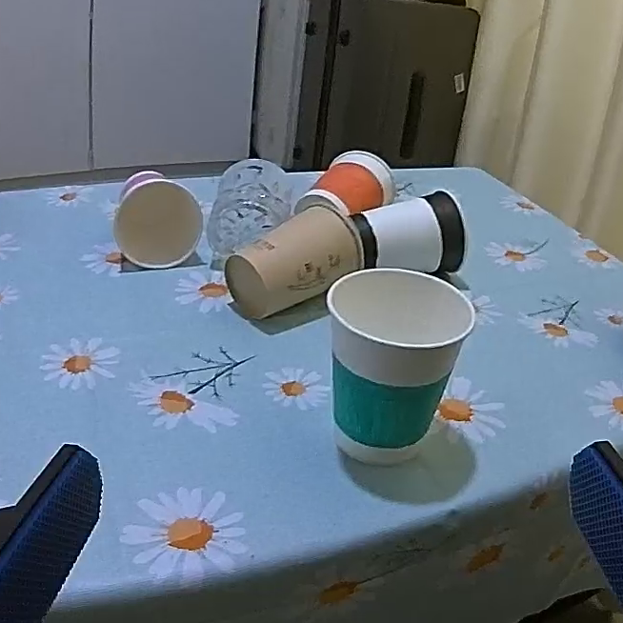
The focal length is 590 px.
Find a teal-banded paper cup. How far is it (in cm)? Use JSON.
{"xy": [402, 326], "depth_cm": 32.7}
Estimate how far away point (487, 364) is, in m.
0.41
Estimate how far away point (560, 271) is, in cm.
56.4
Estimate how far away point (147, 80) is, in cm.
159.8
